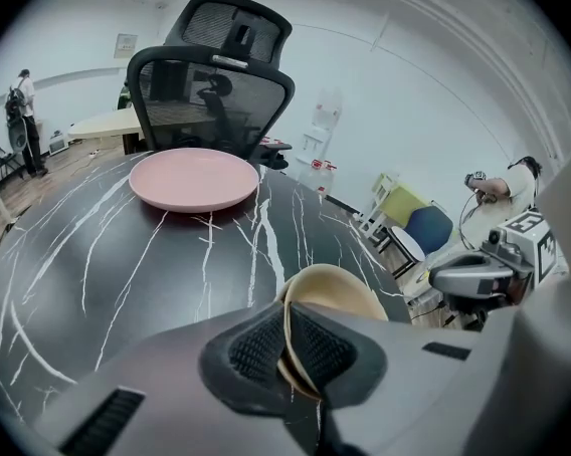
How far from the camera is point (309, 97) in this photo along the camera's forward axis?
1465 millimetres

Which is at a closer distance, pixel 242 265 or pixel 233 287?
pixel 233 287

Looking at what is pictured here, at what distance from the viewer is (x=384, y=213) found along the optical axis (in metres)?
1.394

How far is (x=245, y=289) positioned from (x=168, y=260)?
0.330 feet

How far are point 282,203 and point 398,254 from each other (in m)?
2.232

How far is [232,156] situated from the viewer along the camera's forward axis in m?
0.347

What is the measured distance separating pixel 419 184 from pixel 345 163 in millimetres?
1044

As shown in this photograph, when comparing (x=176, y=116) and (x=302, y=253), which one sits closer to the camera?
(x=302, y=253)

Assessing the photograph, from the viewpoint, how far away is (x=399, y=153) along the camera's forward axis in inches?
58.74

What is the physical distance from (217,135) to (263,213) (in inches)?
16.22

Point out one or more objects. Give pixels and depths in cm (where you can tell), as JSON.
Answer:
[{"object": "pink plate", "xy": [194, 179], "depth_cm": 27.4}, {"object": "tan bowl", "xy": [340, 287], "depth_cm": 14.7}, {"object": "black veined table", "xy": [114, 264]}]

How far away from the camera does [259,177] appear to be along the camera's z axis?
0.385m

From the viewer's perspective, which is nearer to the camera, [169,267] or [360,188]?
[169,267]

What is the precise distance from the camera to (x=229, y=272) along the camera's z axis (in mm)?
173

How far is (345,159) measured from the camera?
5.803 ft

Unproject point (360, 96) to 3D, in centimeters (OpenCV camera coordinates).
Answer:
(85.8, -150.6, 131.7)

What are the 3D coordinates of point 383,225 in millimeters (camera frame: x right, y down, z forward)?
(1126, -32, 1572)

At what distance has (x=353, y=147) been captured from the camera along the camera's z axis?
1.659 m
